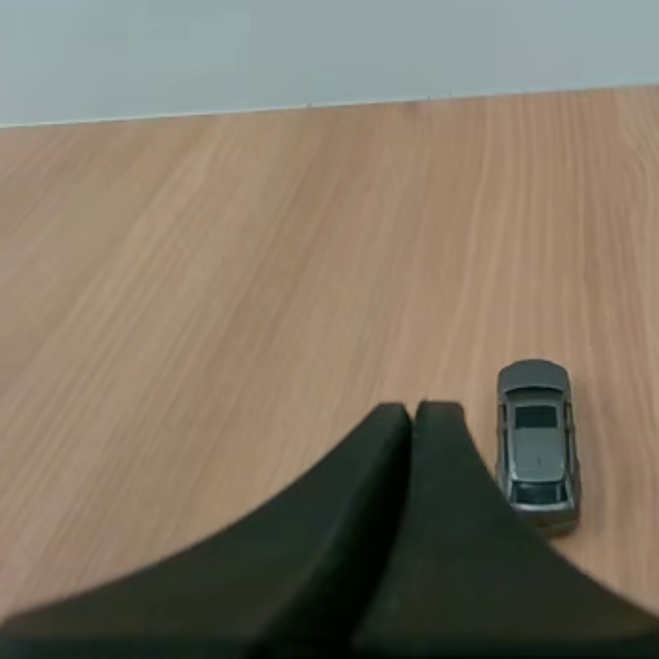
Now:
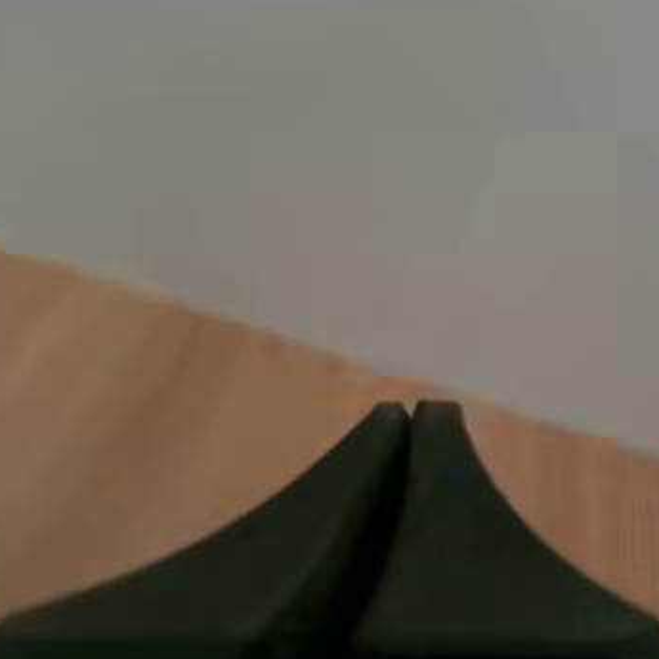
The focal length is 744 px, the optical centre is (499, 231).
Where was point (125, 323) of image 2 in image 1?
[269, 135]
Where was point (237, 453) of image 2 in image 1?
[408, 182]
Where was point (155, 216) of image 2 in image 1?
[255, 5]
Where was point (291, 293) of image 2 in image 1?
[404, 33]
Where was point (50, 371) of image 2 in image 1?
[217, 179]
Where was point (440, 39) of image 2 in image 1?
out of view
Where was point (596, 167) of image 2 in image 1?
out of view
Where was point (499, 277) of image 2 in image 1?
out of view
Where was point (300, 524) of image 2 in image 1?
on the gripper
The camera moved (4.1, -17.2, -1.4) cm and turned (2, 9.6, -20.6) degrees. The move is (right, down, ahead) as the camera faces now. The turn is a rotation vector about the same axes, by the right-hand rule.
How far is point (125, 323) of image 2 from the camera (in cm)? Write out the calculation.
Match in image 1: (269, 135)
Lens distortion: small
Corrected for the turn = (269, 135) rotated by (-2, -9.6, 20.6) degrees = (177, 53)
Shift in y = 53 - 323 = -270 px
Pixels from centre = 53 - 231 = -178 px
Depth = (focal length * move down - pixels from centre * move ahead) / shift = (744 * (-17.2) - (-178) * (-1.4)) / (-270) = (-12796.8 - 249.2) / (-270) = -13046 / (-270) = 48.3 cm
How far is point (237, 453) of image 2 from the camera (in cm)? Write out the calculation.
Match in image 1: (408, 182)
Lens distortion: small
Corrected for the turn = (408, 182) rotated by (-2, -9.6, 20.6) degrees = (300, 154)
Shift in y = 154 - 453 = -299 px
Pixels from centre = 154 - 231 = -77 px
Depth = (focal length * move down - pixels from centre * move ahead) / shift = (744 * (-17.2) - (-77) * (-1.4)) / (-299) = (-12796.8 - 107.8) / (-299) = -12904.6 / (-299) = 43.2 cm
